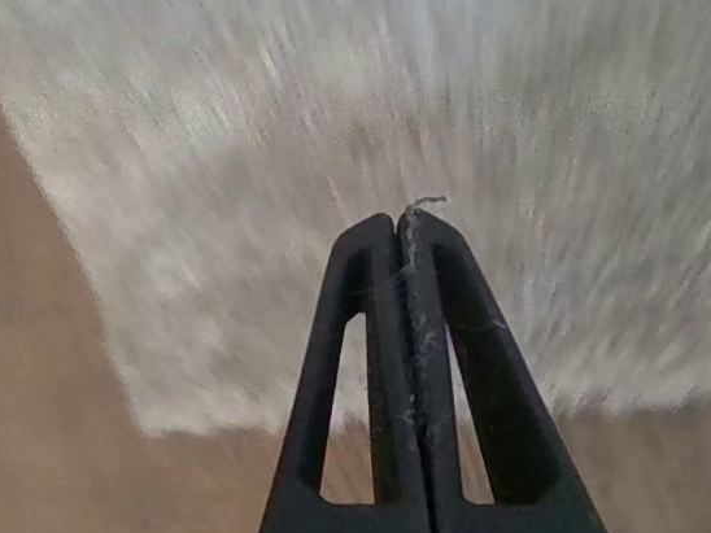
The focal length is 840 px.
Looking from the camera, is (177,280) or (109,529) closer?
(177,280)

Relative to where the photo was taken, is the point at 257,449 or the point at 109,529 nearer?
the point at 257,449

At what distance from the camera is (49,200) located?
0.952ft

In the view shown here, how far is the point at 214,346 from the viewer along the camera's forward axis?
265mm

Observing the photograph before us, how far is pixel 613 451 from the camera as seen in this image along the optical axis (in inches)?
8.05

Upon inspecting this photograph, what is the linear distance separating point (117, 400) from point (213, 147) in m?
0.122

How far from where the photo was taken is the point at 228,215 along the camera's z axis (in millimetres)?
243

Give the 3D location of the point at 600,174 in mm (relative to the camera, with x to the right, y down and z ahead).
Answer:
(51, -19, 178)

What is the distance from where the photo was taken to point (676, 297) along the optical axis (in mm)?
176

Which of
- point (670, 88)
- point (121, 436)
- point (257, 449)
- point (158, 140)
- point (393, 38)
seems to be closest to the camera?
point (670, 88)

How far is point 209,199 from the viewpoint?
0.804 feet

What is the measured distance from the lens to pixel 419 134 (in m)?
0.200

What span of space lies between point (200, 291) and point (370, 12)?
0.350 feet

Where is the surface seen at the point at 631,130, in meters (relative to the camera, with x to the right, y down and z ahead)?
(0.056, -0.028, 0.172)

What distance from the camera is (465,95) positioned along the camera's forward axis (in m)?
0.190

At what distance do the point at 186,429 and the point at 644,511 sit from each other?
157mm

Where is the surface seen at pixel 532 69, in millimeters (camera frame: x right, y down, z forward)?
(37, -42, 179)

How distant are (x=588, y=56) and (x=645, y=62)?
1.1 centimetres

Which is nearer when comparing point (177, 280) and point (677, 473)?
point (677, 473)

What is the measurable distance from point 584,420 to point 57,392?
0.712 ft

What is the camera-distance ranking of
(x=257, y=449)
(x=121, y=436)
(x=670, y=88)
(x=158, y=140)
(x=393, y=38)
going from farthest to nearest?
(x=121, y=436) → (x=257, y=449) → (x=158, y=140) → (x=393, y=38) → (x=670, y=88)

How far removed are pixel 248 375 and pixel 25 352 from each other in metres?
0.126

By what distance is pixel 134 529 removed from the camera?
33.2 cm
